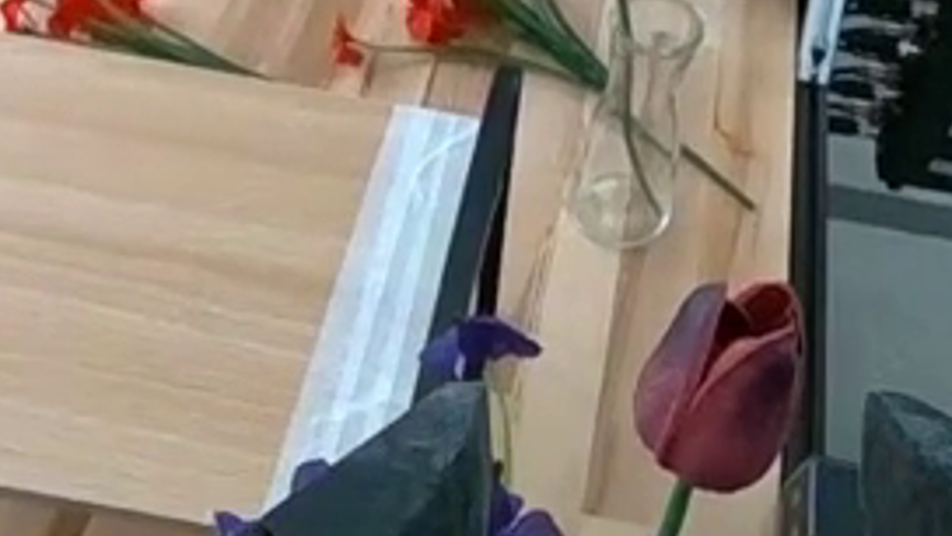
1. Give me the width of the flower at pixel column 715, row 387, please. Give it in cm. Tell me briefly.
Measured across, the flower at pixel column 715, row 387 comes to 3.4 centimetres.
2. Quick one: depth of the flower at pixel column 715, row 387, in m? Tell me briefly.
From the lens, the flower at pixel column 715, row 387 is about 0.235 metres away.
